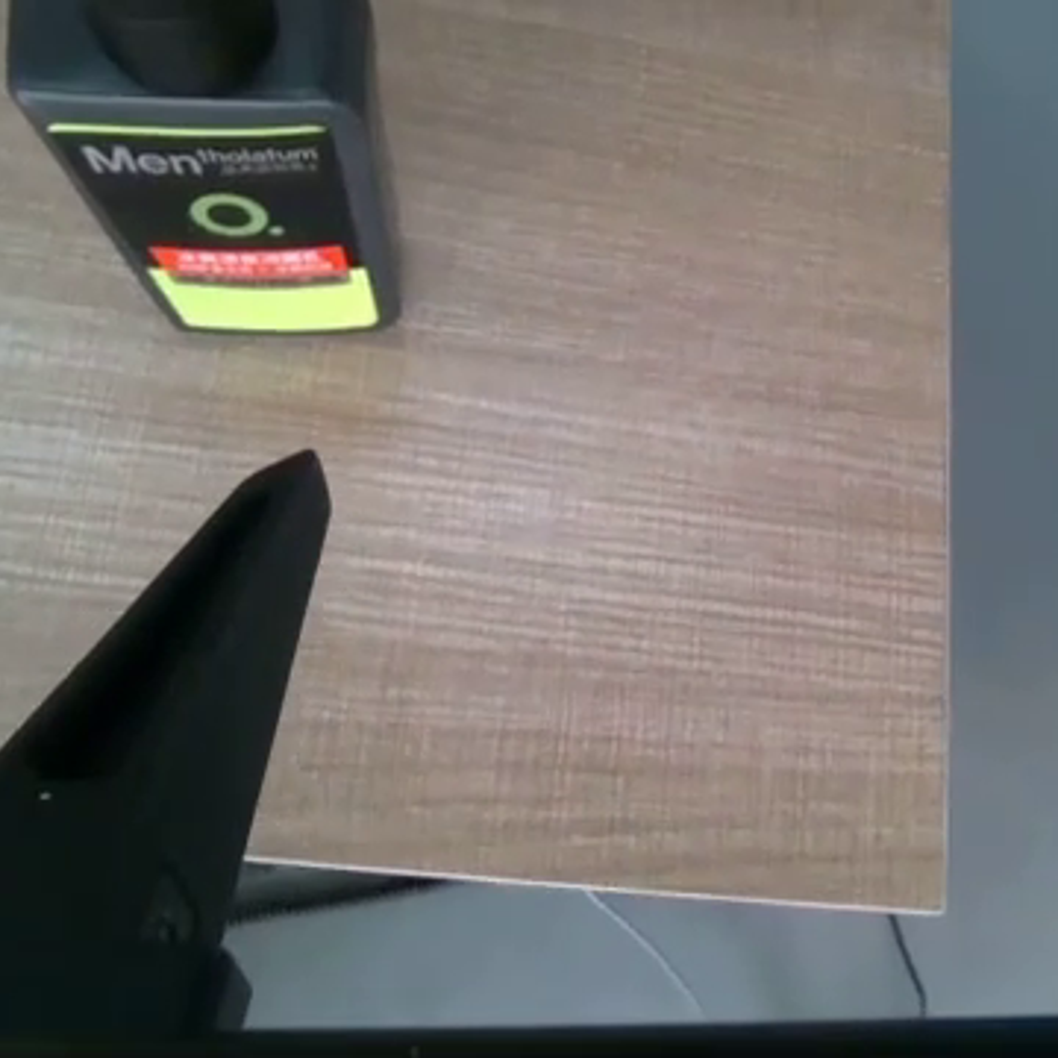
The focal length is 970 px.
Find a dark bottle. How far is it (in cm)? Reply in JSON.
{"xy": [201, 104], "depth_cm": 17.7}
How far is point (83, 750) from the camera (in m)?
0.077
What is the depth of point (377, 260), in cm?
23.1
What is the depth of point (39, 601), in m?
0.239
